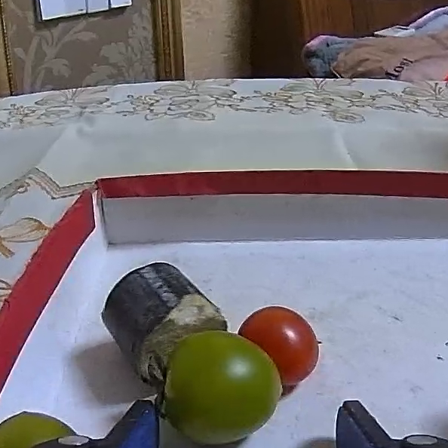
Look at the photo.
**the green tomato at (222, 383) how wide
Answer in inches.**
Best guess: 1.3 in.

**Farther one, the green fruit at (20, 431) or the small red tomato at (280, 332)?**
I think the small red tomato.

